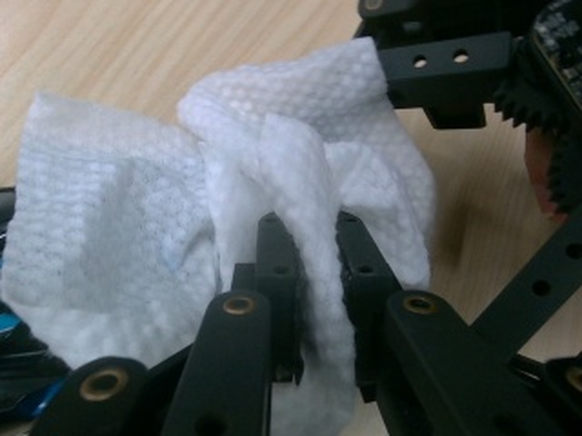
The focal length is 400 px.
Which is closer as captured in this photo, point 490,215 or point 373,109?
point 373,109

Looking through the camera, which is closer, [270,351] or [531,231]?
[270,351]

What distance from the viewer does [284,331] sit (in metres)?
0.07

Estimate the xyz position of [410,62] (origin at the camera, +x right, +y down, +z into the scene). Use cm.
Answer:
(3.2, -4.1, 10.7)

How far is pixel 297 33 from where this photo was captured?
18.7 centimetres

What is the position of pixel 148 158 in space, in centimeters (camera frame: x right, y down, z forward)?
(-3.9, -1.6, 10.5)

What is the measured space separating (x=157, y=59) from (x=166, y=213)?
0.317ft

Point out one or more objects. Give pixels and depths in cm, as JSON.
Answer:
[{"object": "crumpled white wet wipe", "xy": [110, 226], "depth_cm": 9.1}]

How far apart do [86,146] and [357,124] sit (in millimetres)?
71

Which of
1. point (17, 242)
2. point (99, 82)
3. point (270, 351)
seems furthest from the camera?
point (99, 82)

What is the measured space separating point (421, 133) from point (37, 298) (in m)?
0.16

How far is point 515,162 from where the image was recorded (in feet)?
0.60

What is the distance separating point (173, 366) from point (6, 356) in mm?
55

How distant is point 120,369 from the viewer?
56mm

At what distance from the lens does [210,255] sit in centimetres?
9.7

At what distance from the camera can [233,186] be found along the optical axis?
0.10m

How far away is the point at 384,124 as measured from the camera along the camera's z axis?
0.11 m

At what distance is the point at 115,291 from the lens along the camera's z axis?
8.8cm
